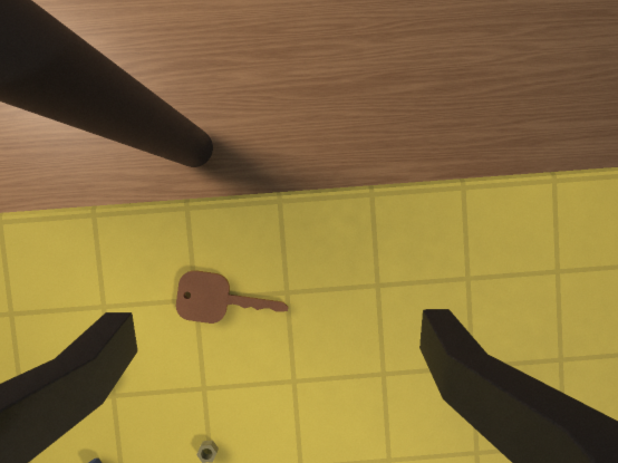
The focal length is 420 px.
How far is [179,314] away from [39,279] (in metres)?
0.077

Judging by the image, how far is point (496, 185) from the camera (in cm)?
22.7

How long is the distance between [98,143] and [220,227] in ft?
2.870

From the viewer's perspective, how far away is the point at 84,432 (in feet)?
0.761

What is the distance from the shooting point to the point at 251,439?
0.766 ft

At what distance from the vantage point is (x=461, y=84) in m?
0.965

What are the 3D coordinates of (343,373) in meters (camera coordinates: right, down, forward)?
(0.019, 0.078, 0.232)

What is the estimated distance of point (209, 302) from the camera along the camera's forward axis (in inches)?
8.88

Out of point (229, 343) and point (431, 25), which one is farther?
point (431, 25)

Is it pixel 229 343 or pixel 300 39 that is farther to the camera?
pixel 300 39

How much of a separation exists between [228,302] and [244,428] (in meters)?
0.072

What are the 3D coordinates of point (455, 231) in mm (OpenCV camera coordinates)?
(80, 0, 228)

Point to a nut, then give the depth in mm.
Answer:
[208,456], 231 mm

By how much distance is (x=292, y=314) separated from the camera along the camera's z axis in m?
0.230

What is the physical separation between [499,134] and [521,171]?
0.101m

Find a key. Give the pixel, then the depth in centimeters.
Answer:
(213, 298), 22.5 centimeters

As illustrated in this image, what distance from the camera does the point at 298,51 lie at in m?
0.956

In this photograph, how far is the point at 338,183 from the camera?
38.37 inches
